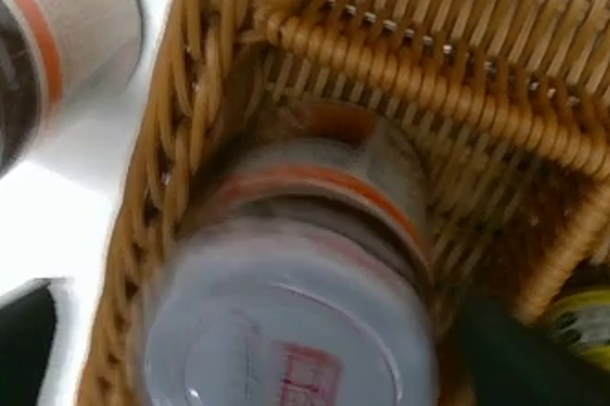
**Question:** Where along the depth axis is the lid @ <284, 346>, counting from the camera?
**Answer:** About 14.2 cm from the camera.

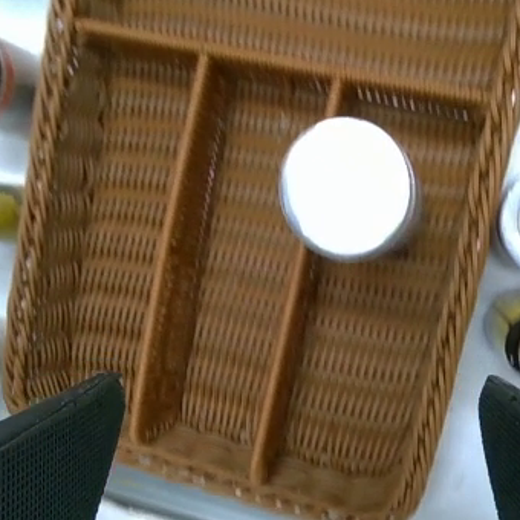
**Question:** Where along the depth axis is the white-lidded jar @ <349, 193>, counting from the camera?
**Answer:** About 25.5 cm from the camera.

